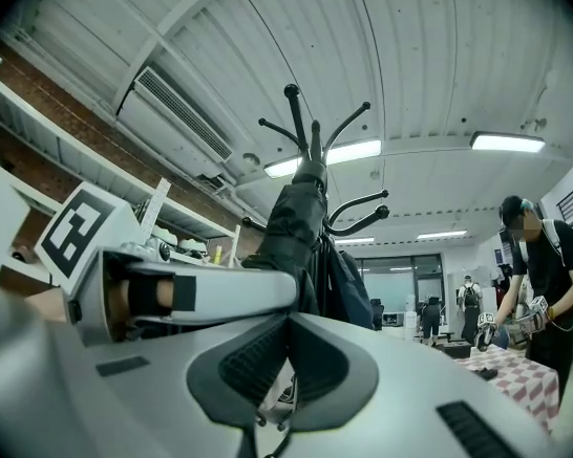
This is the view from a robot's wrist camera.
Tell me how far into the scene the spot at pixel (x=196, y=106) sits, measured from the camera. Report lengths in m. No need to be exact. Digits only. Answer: 1.3
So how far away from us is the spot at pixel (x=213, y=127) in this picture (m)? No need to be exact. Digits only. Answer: 1.6
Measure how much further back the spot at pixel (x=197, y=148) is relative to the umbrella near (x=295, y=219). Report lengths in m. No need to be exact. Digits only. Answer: 1.5
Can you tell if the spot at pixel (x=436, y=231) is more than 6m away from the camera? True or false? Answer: False.
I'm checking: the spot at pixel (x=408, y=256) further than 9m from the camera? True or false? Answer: False.
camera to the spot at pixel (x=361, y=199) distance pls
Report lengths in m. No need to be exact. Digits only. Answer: 0.4
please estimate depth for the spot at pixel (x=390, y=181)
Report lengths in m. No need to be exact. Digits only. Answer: 2.1
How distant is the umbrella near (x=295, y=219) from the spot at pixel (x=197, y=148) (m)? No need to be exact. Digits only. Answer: 2.0
